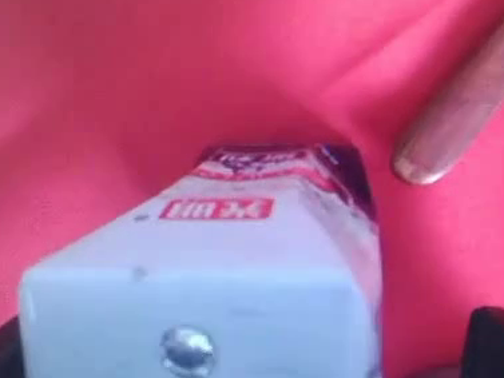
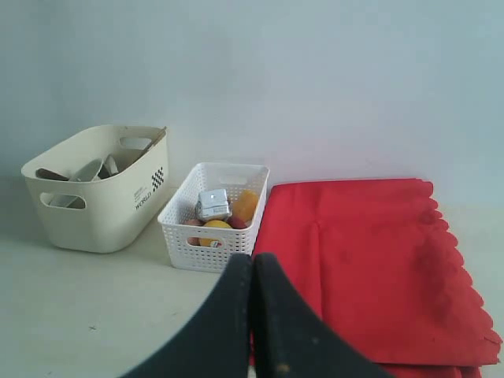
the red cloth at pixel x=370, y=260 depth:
60.2 cm.
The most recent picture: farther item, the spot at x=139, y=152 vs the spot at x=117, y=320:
The spot at x=139, y=152.
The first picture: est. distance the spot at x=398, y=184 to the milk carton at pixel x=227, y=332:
10.4 cm.
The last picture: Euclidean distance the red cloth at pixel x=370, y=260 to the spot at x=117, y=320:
37.6 cm.
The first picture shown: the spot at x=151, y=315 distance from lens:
8.3 cm.
